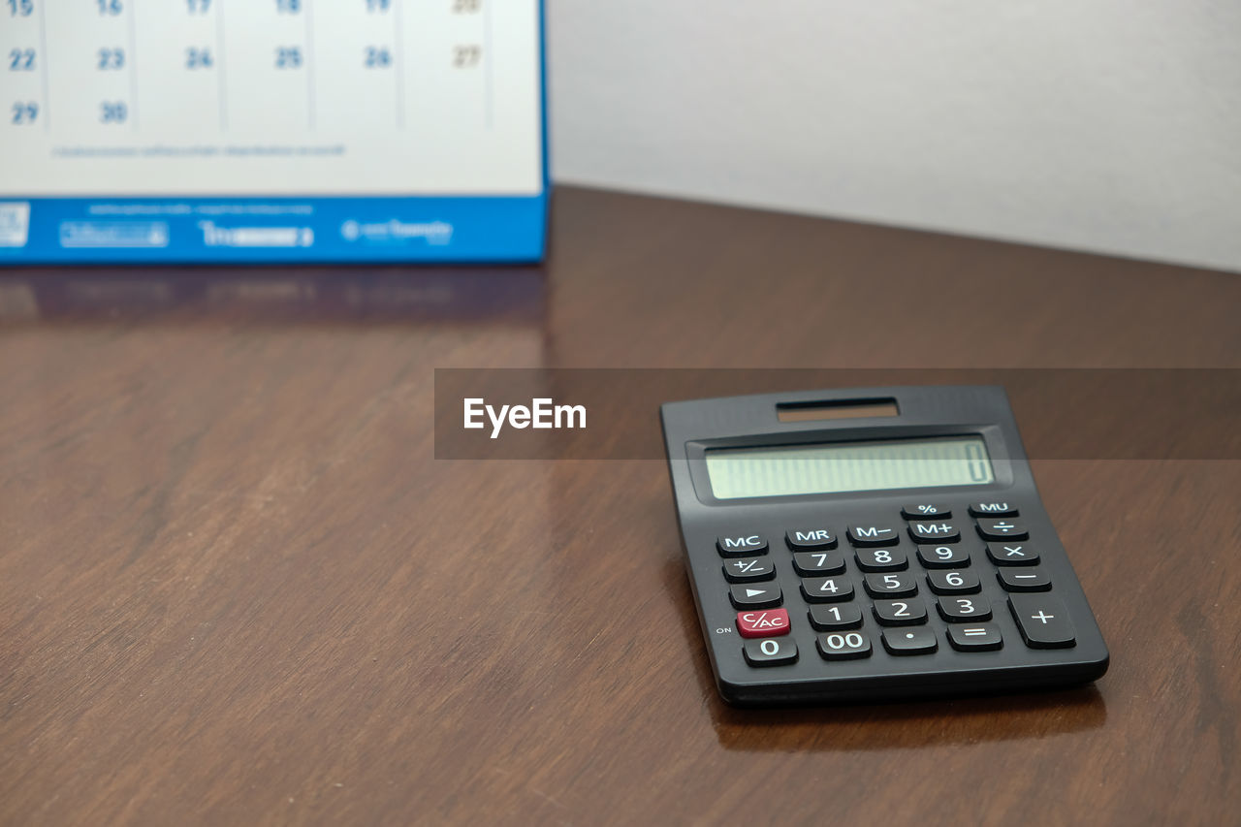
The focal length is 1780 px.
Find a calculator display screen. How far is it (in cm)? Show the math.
Position in the image: (847, 468)
Edge pixels: (709, 473), (989, 461)
Apparent size = √((989 - 709)² + (473 - 461)²) = 280 px
True size ≈ 8.1 cm
Distance from the camera = focal length × true size / apparent size = 1780 × 8.1 / 280 = 51.5 cm
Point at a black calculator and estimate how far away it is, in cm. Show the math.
Position in the image: (874, 545)
Edge pixels: (673, 482), (1094, 620)
Apparent size = √((1094 - 673)² + (620 - 482)²) = 443 px
True size ≈ 12.0 cm
Distance from the camera = focal length × true size / apparent size = 1780 × 12.0 / 443 = 48.2 cm
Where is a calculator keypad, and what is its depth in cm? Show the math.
Position in the image: (895, 587)
Edge pixels: (729, 591), (1049, 579)
Apparent size = √((1049 - 729)² + (591 - 579)²) = 320 px
True size ≈ 8.5 cm
Distance from the camera = focal length × true size / apparent size = 1780 × 8.5 / 320 = 47.3 cm
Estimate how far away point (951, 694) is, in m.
0.46
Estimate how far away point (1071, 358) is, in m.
0.63
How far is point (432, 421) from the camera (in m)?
0.59
